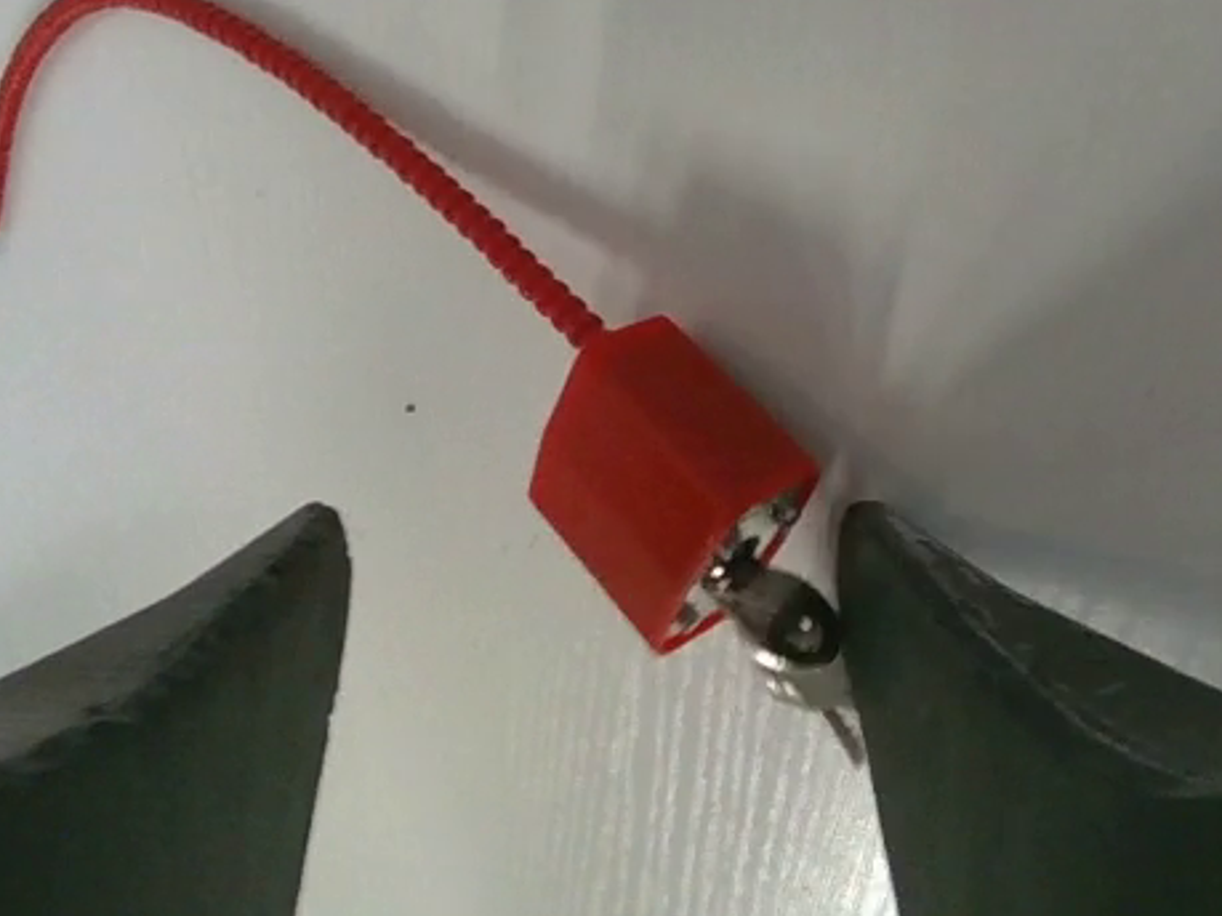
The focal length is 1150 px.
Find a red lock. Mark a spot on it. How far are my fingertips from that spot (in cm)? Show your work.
Where the fingertips would meet: at (589, 525), depth: about 14.9 cm
Red lock: at (674, 477), depth: about 14.3 cm
Ahead = object depth - fingertip depth = 14.3 - 14.9 = -0.6 cm
Right of the fingertips: about 1.1 cm
Down from the fingertips: about -0.7 cm
Straight-line distance = sqrt(ahead^2 + right^2 + down^2) = sqrt((-0.6)^2 + 1.1^2 + (-0.7)^2) = 1.4 cm
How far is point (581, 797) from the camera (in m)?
0.221
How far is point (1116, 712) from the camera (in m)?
0.079
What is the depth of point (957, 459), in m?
0.137
